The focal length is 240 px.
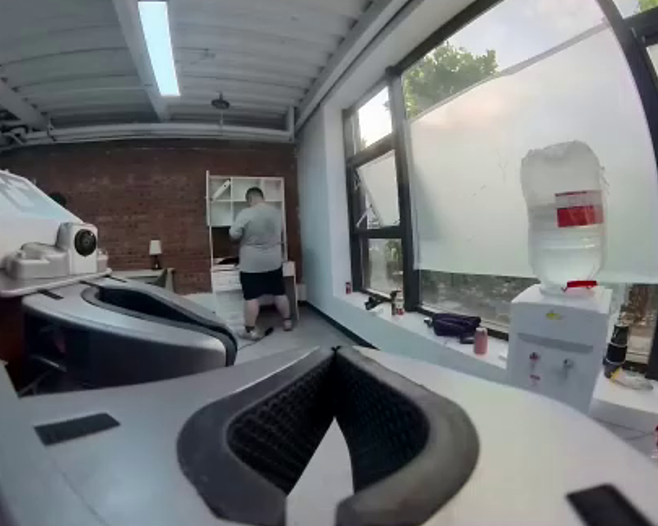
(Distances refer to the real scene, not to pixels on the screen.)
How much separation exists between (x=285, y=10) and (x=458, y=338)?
2786mm

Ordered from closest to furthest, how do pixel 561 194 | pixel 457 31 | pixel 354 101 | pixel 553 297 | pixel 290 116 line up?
pixel 561 194 < pixel 553 297 < pixel 457 31 < pixel 354 101 < pixel 290 116

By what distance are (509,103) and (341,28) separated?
1619mm

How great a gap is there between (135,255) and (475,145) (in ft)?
13.274

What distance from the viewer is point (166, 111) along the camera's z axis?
251.1 centimetres

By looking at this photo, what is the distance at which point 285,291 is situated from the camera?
292.9 centimetres

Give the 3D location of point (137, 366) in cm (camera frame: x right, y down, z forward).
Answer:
(-8.0, 4.6, 8.7)

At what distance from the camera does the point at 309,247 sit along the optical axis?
341.3 centimetres

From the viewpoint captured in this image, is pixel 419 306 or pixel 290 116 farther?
pixel 290 116

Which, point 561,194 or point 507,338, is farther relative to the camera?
point 507,338

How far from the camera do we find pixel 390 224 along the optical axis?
2.346 metres

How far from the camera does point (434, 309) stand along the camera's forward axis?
74.59 inches

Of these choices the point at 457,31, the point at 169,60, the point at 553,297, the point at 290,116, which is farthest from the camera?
the point at 290,116

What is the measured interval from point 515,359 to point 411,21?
2.167m

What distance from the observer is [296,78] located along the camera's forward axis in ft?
7.750

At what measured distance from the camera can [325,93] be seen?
7.944 ft

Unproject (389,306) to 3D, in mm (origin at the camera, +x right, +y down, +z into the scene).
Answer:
(550, 403, 2225)

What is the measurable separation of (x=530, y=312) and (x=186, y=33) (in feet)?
9.722

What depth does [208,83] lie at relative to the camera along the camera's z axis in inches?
87.38

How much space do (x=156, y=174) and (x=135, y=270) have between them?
136.7 centimetres

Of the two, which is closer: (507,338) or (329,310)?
(507,338)

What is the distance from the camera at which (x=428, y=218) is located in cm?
187.0

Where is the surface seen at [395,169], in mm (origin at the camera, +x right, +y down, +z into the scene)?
(635, -879, 2160)
